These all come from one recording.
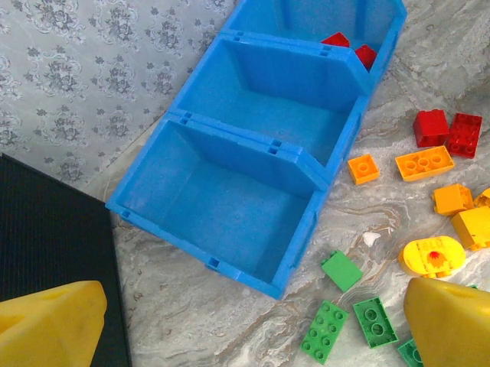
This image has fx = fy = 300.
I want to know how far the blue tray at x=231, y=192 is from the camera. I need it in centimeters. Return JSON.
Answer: {"value_cm": 46.7}
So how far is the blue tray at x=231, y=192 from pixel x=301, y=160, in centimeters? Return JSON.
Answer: {"value_cm": 15.6}
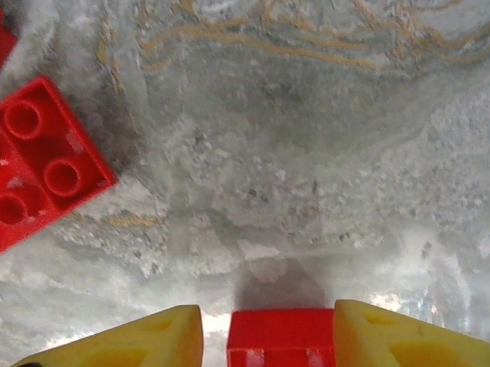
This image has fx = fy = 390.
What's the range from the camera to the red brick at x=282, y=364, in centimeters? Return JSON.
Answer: {"value_cm": 10.6}
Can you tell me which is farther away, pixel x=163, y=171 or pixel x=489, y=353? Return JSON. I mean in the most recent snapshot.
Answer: {"value": "pixel x=163, y=171"}
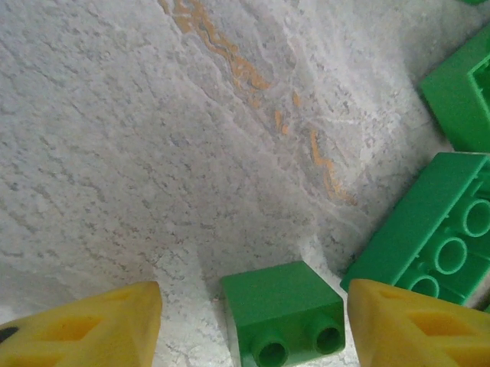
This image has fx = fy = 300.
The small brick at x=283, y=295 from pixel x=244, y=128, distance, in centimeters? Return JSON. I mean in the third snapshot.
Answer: {"value_cm": 5.4}
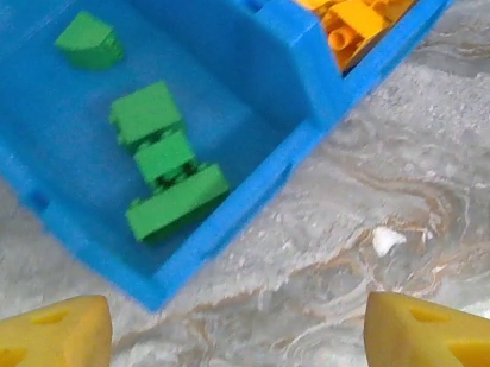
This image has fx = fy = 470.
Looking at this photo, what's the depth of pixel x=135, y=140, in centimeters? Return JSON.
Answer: {"value_cm": 29.6}
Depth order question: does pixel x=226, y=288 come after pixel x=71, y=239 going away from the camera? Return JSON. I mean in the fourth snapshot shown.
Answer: {"value": true}
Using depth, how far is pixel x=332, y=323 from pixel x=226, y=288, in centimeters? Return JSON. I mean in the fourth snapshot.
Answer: {"value_cm": 7.0}
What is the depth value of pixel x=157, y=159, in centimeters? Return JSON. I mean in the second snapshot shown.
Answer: {"value_cm": 11.7}
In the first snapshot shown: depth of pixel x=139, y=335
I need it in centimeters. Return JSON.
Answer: {"value_cm": 41.9}
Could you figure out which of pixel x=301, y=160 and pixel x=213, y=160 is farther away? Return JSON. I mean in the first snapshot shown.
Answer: {"value": "pixel x=213, y=160"}
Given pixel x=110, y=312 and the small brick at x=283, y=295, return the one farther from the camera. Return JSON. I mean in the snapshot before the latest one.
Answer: {"value": "small brick at x=283, y=295"}
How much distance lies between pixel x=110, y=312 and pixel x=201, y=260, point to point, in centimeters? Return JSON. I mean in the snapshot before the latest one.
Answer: {"value_cm": 3.7}
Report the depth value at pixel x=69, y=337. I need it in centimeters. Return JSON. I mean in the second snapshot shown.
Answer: {"value_cm": 13.0}
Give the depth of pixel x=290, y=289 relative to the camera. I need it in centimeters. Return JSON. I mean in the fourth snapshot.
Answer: {"value_cm": 30.9}
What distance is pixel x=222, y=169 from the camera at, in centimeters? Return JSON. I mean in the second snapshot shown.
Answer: {"value_cm": 11.7}
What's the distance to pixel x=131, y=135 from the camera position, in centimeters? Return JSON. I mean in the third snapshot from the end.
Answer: {"value_cm": 11.6}
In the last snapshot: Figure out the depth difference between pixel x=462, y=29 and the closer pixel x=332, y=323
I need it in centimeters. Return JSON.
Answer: {"value_cm": 5.0}
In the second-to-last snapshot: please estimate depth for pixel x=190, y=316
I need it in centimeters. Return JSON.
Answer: {"value_cm": 10.4}
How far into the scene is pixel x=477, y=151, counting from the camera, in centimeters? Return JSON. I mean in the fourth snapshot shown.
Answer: {"value_cm": 33.1}
